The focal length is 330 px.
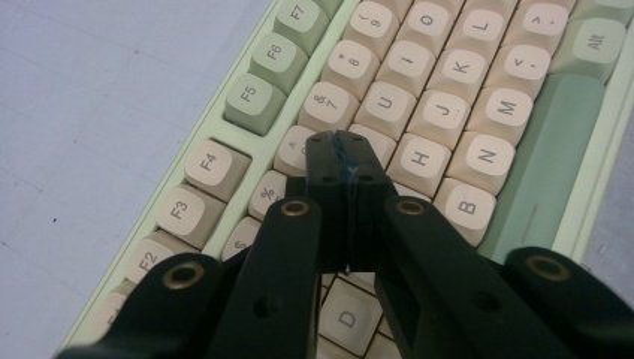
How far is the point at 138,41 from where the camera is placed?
0.610ft

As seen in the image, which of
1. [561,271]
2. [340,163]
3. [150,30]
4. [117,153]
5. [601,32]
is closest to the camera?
[561,271]

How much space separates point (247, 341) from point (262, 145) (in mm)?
83

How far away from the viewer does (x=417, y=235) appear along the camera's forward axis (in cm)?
6.8

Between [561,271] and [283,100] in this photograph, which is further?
[283,100]

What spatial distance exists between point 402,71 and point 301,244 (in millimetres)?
81

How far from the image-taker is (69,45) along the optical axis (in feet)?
0.636

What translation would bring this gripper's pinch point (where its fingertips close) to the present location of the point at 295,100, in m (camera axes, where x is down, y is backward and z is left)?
(-0.025, -0.014, 0.013)

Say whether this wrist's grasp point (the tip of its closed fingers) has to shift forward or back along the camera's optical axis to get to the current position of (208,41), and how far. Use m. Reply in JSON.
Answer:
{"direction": "forward", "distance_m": 0.070}

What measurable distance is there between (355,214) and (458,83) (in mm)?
66

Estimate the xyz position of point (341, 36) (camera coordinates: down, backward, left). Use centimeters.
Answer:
(-5.6, -12.6, -0.9)

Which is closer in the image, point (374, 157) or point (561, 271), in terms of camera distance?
point (561, 271)

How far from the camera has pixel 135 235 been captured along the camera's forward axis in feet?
0.376

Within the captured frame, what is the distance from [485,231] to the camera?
0.104 metres

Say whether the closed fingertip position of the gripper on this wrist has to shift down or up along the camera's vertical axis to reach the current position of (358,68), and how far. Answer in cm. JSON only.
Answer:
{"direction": "up", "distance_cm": 3.6}

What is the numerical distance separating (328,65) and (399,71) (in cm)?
2.6

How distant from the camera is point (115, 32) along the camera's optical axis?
0.191 metres

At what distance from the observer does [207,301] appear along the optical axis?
2.20 inches

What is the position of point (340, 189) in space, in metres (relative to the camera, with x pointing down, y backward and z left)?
(0.002, -0.082, -0.006)

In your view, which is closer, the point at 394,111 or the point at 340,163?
the point at 340,163

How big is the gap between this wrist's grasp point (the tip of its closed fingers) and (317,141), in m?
0.009

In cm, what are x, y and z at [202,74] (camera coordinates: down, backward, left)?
(-5.6, -17.2, 6.1)

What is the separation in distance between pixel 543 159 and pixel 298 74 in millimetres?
89

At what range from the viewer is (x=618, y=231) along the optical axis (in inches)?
4.67

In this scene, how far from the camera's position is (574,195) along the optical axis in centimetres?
10.5

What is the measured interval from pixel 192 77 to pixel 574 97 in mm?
168

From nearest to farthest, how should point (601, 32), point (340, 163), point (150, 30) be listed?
point (340, 163), point (601, 32), point (150, 30)
